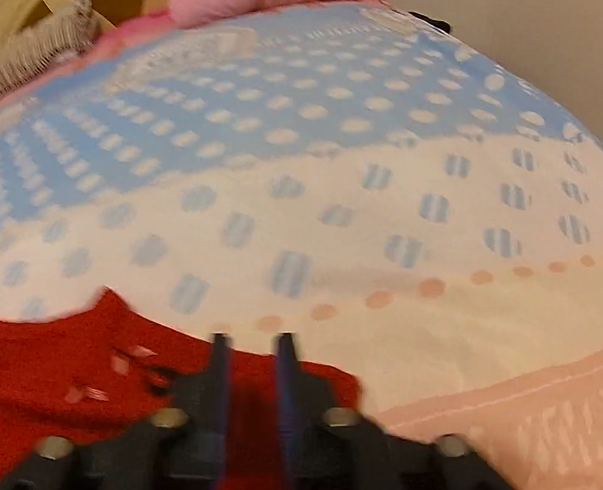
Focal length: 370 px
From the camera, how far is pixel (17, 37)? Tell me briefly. About 38.7 inches.
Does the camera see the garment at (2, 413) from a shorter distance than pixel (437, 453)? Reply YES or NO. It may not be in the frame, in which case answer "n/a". NO
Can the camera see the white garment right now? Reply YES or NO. NO
